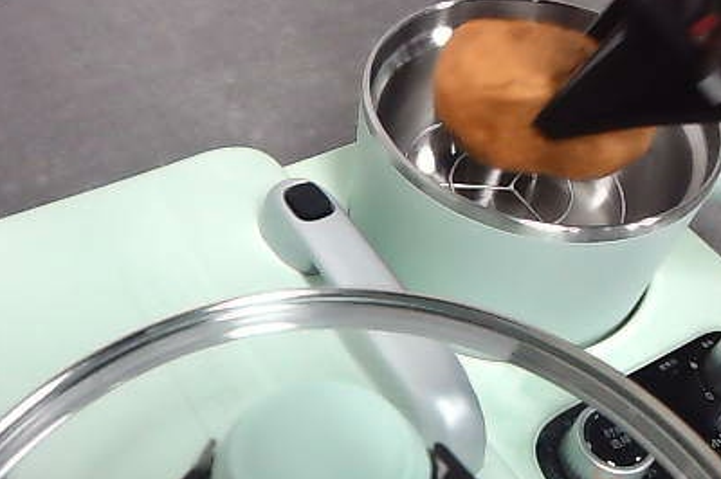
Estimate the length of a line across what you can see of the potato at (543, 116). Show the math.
Actual span: about 6.8 cm
Opposite edges: (536, 176), (554, 24)
Apparent span = sqrt((554 - 536)^2 + (176 - 24)^2) = 153 px
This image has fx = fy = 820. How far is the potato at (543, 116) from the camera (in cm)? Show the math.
Depth = focal length * actual span / apparent span = 820 * 6.8 / 153 = 36.4 cm
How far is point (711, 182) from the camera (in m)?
0.328
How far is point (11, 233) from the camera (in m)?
0.367
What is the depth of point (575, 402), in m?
0.360
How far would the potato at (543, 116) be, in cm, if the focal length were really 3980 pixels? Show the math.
Depth = focal length * actual span / apparent span = 3980 * 6.8 / 153 = 176.9 cm
